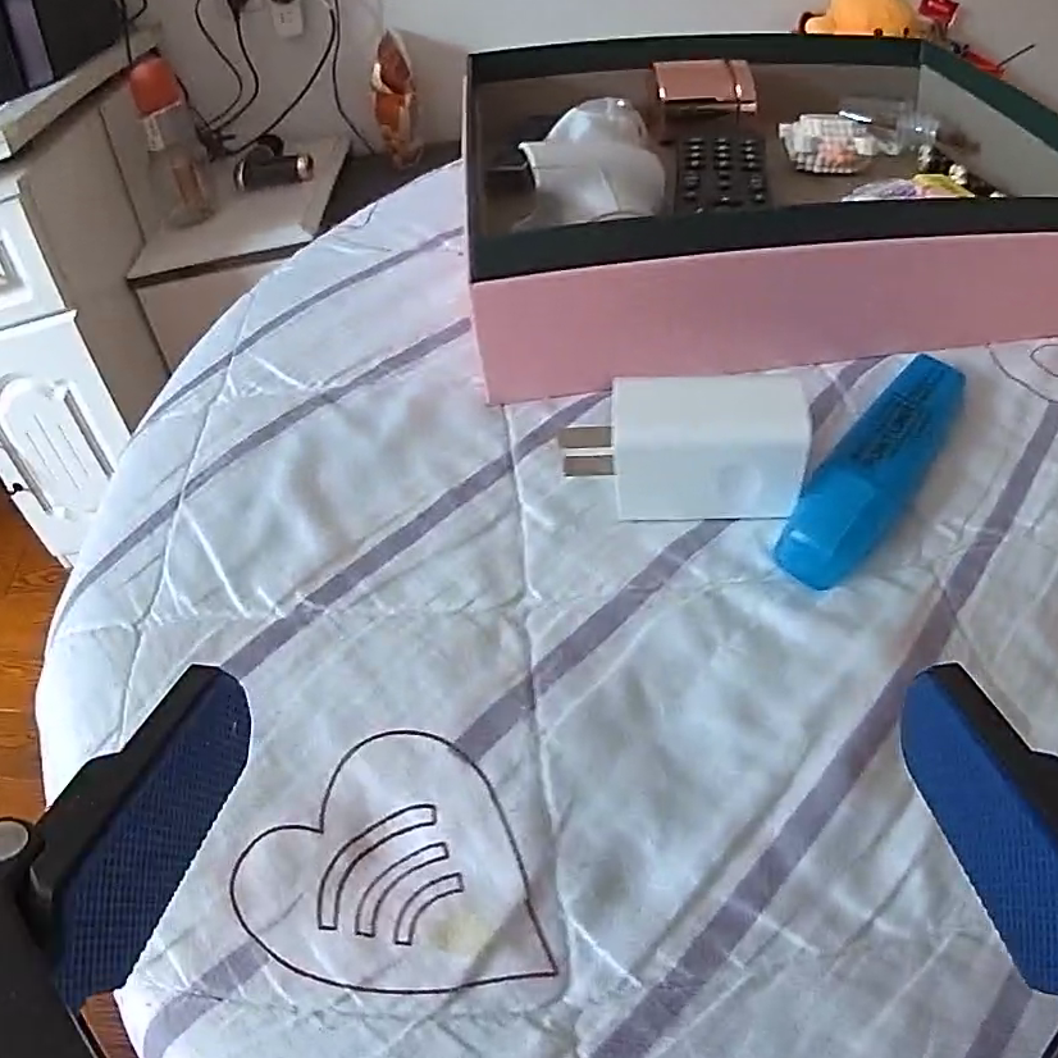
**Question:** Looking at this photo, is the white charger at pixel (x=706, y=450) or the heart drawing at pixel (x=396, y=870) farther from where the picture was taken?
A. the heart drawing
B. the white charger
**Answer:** B

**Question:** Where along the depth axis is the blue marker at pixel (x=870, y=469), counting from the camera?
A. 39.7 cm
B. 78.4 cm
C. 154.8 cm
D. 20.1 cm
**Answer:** D

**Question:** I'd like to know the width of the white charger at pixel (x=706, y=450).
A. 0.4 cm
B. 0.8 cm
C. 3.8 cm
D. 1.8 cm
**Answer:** C

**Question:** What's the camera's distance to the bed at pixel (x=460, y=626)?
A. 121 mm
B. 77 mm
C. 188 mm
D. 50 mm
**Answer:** C

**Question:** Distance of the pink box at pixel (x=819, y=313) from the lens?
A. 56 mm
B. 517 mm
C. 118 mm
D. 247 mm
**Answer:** D

